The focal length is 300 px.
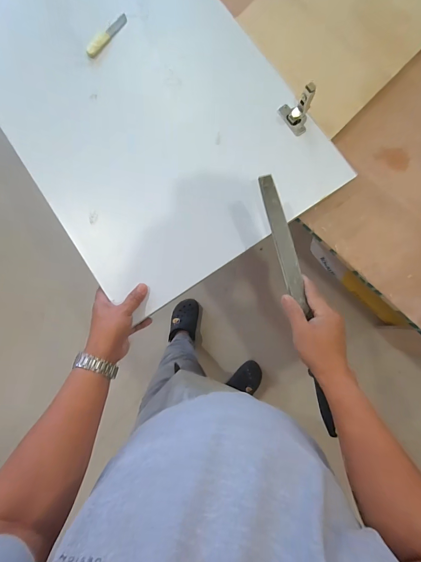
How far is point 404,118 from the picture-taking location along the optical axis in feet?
1.835

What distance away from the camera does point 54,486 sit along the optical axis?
1.050 ft

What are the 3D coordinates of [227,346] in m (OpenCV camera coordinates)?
(0.071, 0.281, 1.299)

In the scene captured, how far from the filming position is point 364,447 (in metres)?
0.362

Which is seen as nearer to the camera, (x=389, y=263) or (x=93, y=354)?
(x=93, y=354)

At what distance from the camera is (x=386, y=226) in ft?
1.780

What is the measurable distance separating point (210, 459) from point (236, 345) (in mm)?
1031

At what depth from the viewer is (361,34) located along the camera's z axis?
584 millimetres

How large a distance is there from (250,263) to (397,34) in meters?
0.825

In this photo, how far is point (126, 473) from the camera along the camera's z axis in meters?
0.279

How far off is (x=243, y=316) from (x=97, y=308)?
0.896 meters

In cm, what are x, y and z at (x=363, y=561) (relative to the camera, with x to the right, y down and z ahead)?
(11.1, 20.4, 22.0)

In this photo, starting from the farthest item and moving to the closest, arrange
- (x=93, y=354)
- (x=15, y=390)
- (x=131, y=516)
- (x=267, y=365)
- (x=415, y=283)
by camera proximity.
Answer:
(x=15, y=390)
(x=267, y=365)
(x=415, y=283)
(x=93, y=354)
(x=131, y=516)

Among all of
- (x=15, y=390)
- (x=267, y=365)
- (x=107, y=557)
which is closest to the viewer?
(x=107, y=557)

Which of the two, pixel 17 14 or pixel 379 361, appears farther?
pixel 379 361

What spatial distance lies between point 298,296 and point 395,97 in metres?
0.426

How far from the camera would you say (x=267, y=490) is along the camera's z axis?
25.6 cm

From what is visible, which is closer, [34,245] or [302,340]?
[302,340]

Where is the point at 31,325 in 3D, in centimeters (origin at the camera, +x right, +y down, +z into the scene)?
(-97.5, 24.5, 165.1)

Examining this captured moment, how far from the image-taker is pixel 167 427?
0.336 metres

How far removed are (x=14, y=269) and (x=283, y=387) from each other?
4.845 ft

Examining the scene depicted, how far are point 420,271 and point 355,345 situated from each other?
0.894 metres

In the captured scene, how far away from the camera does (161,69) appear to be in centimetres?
55.3
